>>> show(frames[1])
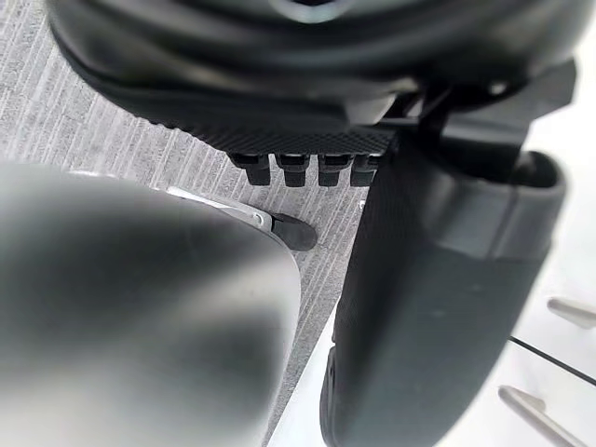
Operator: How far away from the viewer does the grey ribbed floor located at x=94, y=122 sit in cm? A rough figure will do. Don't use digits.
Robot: Fifty-nine centimetres
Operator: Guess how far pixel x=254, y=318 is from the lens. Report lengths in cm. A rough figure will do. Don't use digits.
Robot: Eight centimetres
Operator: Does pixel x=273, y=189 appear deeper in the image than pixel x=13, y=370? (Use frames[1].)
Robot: Yes
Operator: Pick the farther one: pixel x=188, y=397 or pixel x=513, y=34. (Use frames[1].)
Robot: Pixel x=188, y=397
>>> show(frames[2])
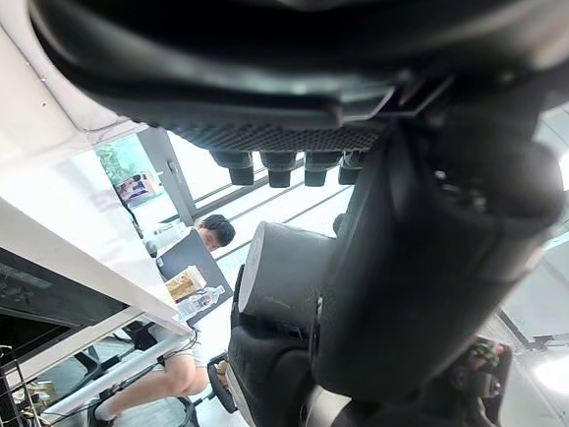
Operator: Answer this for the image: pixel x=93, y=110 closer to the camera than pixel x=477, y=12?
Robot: No
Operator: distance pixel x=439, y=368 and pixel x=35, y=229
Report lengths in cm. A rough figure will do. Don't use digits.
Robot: Thirty-five centimetres
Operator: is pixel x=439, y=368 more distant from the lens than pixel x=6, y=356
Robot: No
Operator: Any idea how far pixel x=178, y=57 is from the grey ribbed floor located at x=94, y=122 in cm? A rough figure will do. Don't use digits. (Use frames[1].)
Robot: Seventy-three centimetres
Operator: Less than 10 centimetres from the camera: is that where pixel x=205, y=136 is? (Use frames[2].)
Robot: Yes
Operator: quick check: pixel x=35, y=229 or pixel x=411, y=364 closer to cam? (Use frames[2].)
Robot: Pixel x=411, y=364
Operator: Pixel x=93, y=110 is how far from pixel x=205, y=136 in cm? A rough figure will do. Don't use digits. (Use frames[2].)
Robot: Ninety-eight centimetres
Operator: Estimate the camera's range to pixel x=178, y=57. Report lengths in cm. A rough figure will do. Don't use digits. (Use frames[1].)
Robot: Four centimetres
